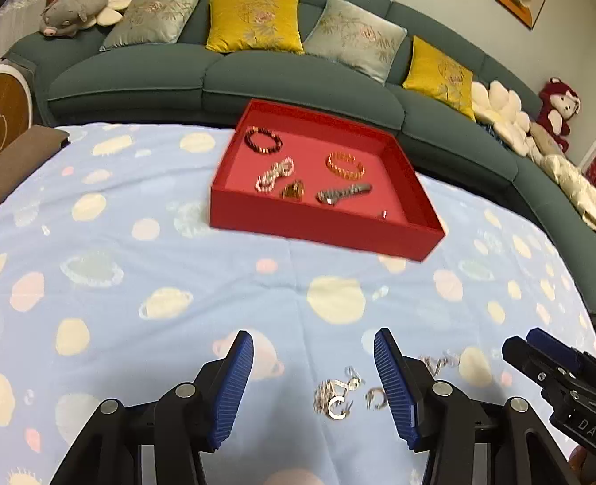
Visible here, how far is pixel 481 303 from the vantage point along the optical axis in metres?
0.279

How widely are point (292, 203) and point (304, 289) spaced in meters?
0.075

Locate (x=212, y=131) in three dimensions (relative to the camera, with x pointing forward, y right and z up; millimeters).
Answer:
(382, -131, 170)

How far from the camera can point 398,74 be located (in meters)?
1.133

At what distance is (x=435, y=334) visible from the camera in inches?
9.20

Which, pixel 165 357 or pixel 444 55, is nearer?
pixel 165 357

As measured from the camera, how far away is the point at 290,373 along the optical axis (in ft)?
0.602

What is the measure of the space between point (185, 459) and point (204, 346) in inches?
5.69

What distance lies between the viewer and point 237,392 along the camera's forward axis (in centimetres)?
9.0

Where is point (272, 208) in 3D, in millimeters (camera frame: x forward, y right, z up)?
(241, -22, 30)

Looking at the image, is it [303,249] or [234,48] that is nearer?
[303,249]

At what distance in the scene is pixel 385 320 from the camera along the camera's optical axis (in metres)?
0.233

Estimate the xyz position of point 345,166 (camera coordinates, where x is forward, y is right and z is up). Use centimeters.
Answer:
(39.9, 7.0, 11.6)

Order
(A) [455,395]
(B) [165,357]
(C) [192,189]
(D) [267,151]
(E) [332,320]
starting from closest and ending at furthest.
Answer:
1. (A) [455,395]
2. (B) [165,357]
3. (E) [332,320]
4. (C) [192,189]
5. (D) [267,151]

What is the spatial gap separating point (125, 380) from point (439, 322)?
285mm

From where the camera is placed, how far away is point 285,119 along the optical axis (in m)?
0.408

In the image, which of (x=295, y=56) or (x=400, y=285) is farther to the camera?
(x=295, y=56)

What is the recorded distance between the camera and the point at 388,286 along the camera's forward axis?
26.2 cm

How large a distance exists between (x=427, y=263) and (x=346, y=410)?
0.662 feet

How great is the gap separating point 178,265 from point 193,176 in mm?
129

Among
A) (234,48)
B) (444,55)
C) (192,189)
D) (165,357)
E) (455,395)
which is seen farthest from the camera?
(444,55)

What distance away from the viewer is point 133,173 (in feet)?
0.940

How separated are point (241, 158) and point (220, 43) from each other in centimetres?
93.6
